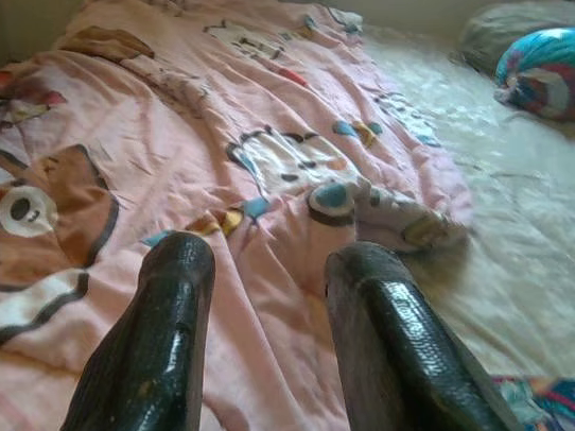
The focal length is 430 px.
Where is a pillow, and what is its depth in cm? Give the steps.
Location: (536, 70)
Endpoints: (535, 33), (535, 113)
Size in the image = 113 − 33 = 80 px
Real size ≈ 17.8 cm
Depth = focal length × real size ÷ size in the image = 430 × 17.8 ÷ 80 = 95.7 cm
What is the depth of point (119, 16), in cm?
90.6
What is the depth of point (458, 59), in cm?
124.8
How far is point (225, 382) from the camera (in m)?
0.262
